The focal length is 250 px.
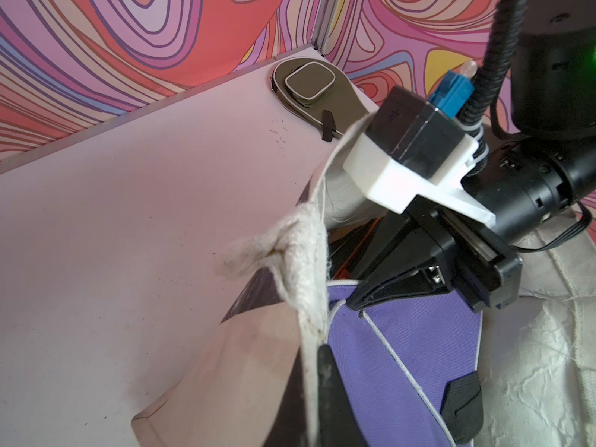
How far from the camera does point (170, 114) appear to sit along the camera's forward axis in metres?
0.48

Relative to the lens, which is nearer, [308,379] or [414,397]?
[308,379]

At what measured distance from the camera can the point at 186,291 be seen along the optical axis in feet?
1.19

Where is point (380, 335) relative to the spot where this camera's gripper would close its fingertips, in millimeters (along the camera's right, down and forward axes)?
(69, 44, 125)

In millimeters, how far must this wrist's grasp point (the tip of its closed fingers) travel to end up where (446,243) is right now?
112

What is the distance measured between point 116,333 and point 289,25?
2.331 feet

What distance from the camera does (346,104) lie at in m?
0.60

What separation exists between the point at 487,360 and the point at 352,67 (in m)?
0.75

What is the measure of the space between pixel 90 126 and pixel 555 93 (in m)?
0.60

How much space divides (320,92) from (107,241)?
1.637ft

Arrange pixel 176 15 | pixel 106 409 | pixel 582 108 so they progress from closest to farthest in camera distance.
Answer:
pixel 582 108
pixel 106 409
pixel 176 15

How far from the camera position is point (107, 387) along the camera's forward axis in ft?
0.99

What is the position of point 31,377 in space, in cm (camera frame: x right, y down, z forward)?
(-28.8, 15.6, 29.0)

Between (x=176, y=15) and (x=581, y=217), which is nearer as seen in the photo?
(x=581, y=217)

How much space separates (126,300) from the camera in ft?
1.12

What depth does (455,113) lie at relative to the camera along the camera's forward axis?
0.347 feet

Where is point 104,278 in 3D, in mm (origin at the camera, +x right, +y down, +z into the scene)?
(-253, 67, 346)

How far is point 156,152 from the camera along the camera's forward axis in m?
0.44

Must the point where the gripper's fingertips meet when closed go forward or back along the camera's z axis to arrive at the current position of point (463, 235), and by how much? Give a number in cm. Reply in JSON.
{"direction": "forward", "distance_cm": 5.5}

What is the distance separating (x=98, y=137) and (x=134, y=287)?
0.25 meters

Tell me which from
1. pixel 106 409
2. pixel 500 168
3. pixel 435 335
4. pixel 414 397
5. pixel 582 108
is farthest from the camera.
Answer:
pixel 106 409

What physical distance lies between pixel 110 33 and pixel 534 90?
0.52 m

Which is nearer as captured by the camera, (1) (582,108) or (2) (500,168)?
(1) (582,108)

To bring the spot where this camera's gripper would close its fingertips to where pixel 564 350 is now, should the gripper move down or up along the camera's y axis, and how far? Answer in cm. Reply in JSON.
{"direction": "down", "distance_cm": 5.6}

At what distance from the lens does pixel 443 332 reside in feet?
0.80

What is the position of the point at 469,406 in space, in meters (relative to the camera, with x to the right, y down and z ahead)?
(0.162, 0.161, 0.227)

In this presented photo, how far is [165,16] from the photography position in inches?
16.57
